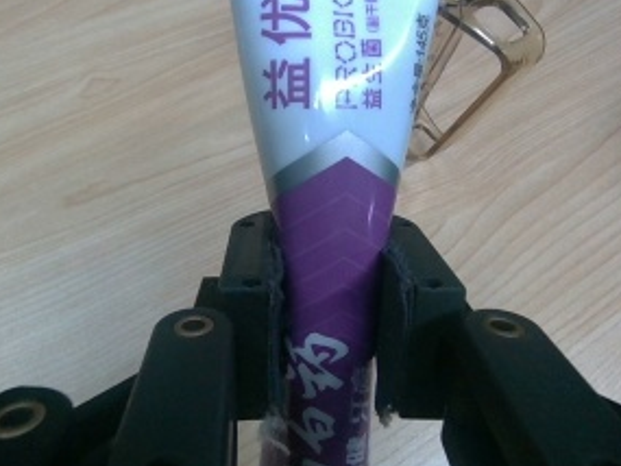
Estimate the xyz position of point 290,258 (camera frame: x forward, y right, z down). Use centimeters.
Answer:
(8.9, -0.4, 0.5)

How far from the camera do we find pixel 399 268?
0.277 ft

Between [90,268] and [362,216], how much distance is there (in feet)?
0.50

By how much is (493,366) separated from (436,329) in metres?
0.01

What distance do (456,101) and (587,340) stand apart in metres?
0.14

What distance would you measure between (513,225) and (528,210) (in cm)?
1.3

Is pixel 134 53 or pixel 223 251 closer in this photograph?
pixel 223 251

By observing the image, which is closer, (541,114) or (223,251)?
(223,251)

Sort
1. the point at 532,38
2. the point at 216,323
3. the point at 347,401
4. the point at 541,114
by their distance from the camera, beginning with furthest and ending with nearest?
the point at 541,114
the point at 532,38
the point at 347,401
the point at 216,323

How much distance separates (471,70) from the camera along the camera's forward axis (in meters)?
0.28

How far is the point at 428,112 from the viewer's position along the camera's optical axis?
0.855 ft

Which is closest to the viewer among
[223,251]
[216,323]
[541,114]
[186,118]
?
[216,323]

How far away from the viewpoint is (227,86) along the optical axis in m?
0.25

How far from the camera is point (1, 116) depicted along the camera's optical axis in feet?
0.73

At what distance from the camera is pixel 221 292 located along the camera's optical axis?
76mm

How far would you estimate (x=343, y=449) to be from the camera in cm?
9.6

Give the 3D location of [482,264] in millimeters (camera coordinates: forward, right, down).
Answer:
(224, 79, 15)

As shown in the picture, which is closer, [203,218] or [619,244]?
[203,218]

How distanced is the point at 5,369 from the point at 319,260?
6.15 inches

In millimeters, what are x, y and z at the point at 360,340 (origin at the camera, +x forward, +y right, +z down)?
(92, 9, 21)

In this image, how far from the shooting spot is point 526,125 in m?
0.27

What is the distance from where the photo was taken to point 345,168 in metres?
0.08

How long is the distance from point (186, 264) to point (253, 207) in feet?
0.14
